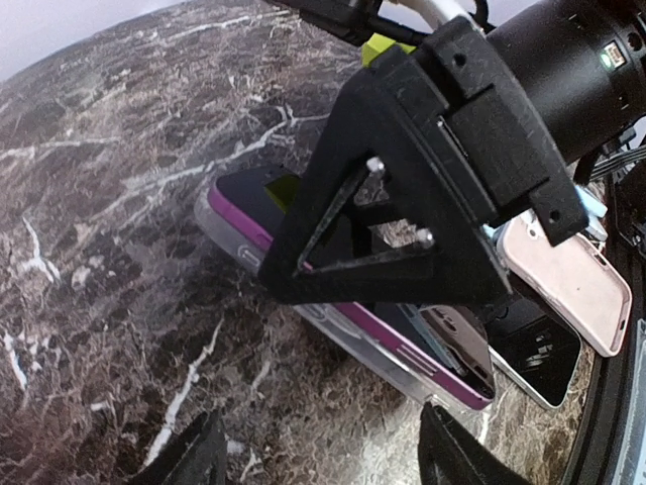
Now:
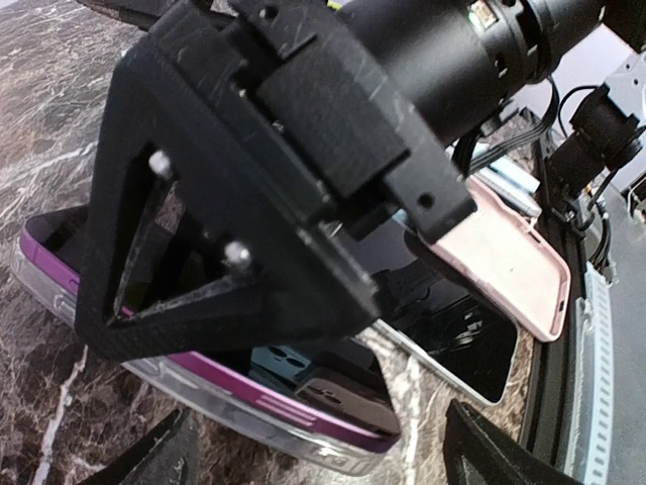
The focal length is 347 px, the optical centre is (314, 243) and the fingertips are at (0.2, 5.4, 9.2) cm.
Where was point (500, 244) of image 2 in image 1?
[569, 265]
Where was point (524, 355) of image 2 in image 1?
[585, 367]
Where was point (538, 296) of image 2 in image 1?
[601, 314]
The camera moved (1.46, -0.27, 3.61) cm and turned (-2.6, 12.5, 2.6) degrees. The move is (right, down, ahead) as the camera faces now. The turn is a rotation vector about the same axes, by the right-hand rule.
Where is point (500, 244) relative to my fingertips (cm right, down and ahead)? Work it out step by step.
Match in image 1: (569, 265)
Lens distortion: too large to triangulate
Depth by eye ≈ 23.6 cm
Right of the camera ≈ 14.0 cm
Down from the camera ≈ 0.0 cm
Offset = (right, down, depth) - fingertips = (14.0, 0.0, 23.6) - (0.2, 5.4, 9.2) = (13.8, -5.4, 14.4) cm
Is that point where the fingertips would close? no
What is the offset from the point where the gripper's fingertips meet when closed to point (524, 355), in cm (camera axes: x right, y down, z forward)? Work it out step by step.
Match in image 1: (585, 367)
Lens distortion: too large to triangulate
Depth by eye ≈ 20.9 cm
Right of the camera ≈ 15.0 cm
Down from the camera ≈ 8.0 cm
Offset = (right, down, depth) - fingertips = (15.0, 8.0, 20.9) - (0.2, 5.4, 9.2) = (14.8, 2.6, 11.7) cm
Is that point where the fingertips would close? no
